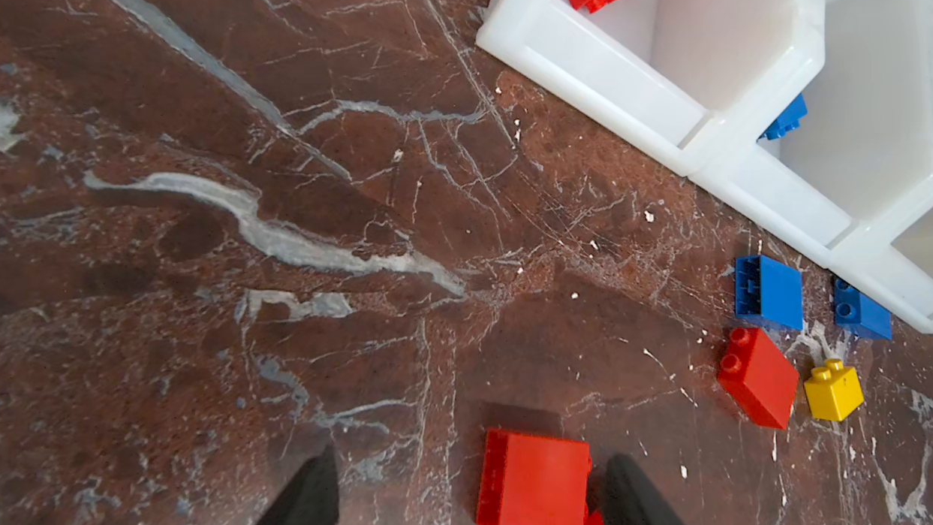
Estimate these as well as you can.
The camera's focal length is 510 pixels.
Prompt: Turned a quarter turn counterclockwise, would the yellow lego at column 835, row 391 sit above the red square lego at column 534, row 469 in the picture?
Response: yes

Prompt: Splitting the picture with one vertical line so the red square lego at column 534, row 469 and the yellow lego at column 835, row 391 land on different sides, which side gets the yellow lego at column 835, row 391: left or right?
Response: right

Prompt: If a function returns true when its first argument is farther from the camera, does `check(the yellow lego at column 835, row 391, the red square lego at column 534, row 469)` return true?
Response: yes

